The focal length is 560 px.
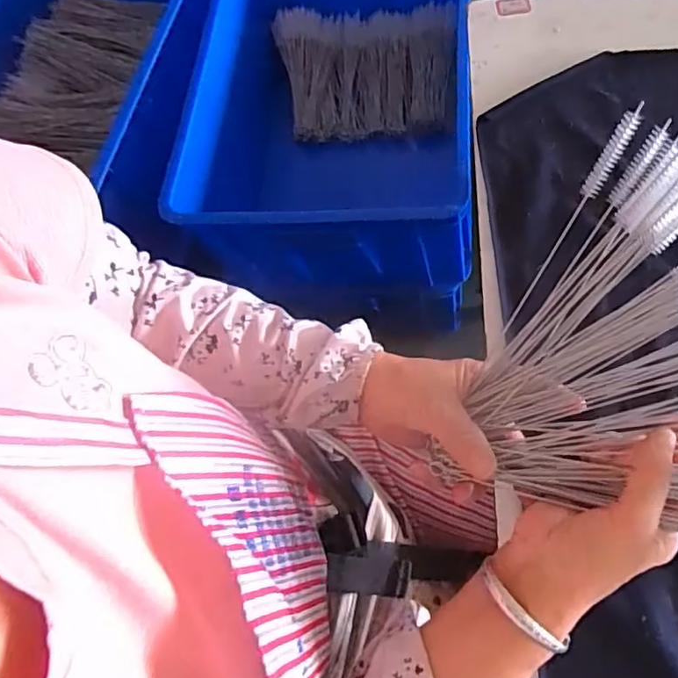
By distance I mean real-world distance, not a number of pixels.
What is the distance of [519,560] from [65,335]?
246 millimetres

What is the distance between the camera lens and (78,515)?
238 millimetres

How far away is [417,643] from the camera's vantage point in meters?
0.321

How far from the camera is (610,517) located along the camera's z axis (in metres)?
0.279

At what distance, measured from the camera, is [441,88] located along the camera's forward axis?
3.303ft

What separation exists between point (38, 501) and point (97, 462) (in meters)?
0.026

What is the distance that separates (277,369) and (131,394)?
0.131 m

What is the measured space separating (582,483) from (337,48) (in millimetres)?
1003

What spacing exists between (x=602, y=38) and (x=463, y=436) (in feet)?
1.496

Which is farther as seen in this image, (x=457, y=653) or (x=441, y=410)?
(x=441, y=410)

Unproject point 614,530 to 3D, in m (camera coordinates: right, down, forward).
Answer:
(0.147, 0.101, 0.274)

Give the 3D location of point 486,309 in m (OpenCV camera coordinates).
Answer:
(0.142, -0.027, 0.497)

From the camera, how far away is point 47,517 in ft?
0.749

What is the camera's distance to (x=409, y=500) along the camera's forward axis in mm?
501

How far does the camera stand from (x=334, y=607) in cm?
41.7

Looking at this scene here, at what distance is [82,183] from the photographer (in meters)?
0.328

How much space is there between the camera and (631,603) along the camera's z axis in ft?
1.223

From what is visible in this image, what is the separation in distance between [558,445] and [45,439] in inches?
10.01

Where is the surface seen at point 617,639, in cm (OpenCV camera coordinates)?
(20.0, 21.2, 37.3)
